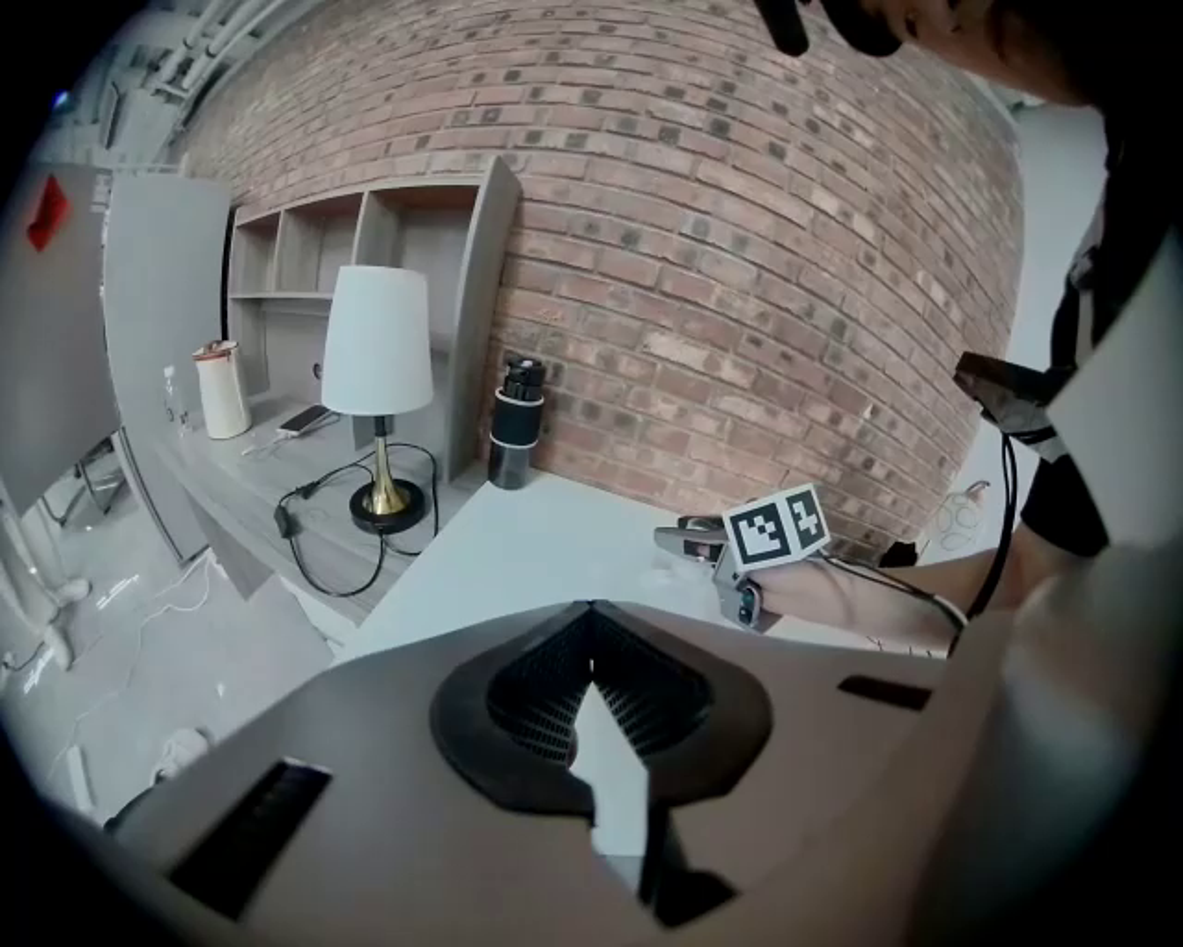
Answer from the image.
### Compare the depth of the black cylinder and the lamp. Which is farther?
The black cylinder.

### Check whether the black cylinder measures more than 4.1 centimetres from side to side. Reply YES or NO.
YES.

